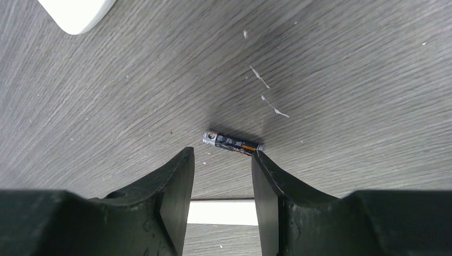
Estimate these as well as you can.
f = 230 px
How far from the tips of my gripper is the battery, in centimetres? Leave out the unit.
Answer:
1.8
